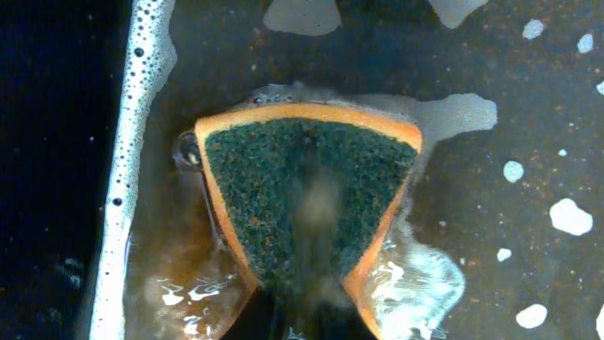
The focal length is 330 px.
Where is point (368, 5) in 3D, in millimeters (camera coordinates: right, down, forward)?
(19, -46, 89)

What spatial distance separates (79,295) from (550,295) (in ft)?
0.477

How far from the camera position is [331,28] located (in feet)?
0.296

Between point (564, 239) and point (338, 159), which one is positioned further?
point (564, 239)

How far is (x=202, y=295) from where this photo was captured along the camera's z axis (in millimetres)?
99

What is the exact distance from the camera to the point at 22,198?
0.067m

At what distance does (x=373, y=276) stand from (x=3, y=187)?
0.307 feet

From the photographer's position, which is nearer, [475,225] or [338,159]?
[338,159]

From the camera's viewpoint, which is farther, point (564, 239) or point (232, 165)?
point (564, 239)

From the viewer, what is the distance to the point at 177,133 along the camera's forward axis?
0.092 metres

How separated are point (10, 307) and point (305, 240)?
0.220 ft

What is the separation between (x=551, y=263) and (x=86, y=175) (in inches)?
5.55

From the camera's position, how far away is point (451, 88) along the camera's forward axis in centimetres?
9.4

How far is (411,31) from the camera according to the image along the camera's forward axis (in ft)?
0.299

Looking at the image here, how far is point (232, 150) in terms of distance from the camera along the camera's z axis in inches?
3.09

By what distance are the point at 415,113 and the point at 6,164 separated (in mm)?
97

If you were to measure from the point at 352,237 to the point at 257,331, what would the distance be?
3.2 centimetres

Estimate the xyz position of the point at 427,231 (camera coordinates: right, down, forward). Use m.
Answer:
(0.039, 0.019, 0.100)

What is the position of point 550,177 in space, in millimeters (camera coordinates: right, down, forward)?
(76, 2, 99)

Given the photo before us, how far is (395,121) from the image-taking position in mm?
91

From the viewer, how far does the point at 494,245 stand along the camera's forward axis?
0.333ft
